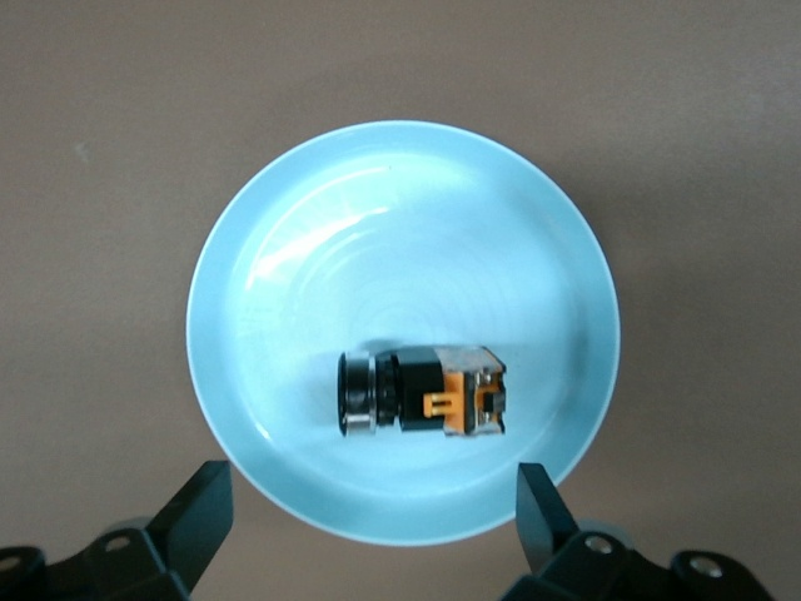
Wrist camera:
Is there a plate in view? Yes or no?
yes
